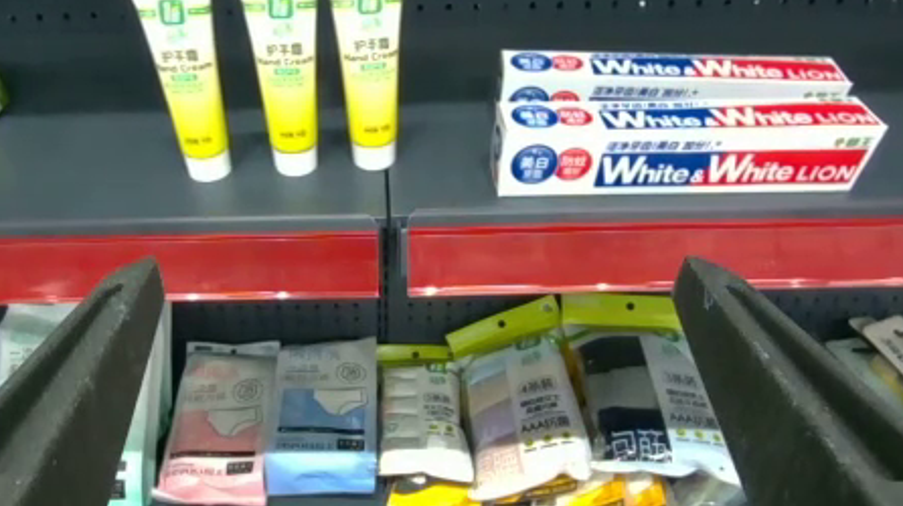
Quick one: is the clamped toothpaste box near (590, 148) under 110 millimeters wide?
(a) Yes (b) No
a
